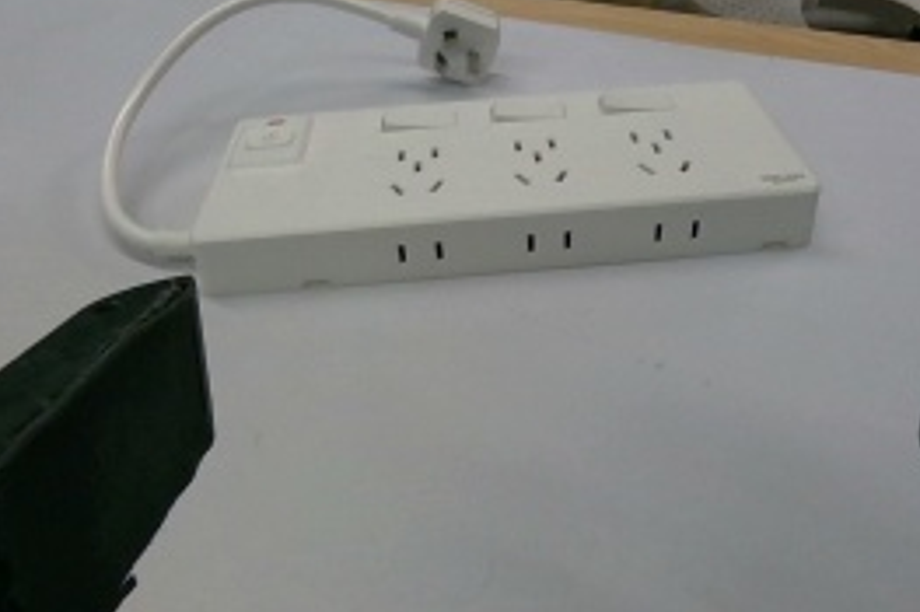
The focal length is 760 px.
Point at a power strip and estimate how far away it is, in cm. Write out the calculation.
Location: (634, 173)
Edges: (204, 208), (804, 161)
Apparent size = √((804 - 204)² + (208 - 161)²) = 602 px
Actual size ≈ 21.1 cm
Depth = focal length · actual size / apparent size = 760 · 21.1 / 602 = 26.6 cm
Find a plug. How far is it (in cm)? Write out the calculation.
Location: (463, 29)
Edges: (447, 79), (471, 6)
Apparent size = √((471 - 447)² + (79 - 6)²) = 77 px
Actual size ≈ 3.7 cm
Depth = focal length · actual size / apparent size = 760 · 3.7 / 77 = 36.5 cm
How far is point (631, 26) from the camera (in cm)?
49.7
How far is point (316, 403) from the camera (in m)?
0.222
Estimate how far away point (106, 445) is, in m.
0.071
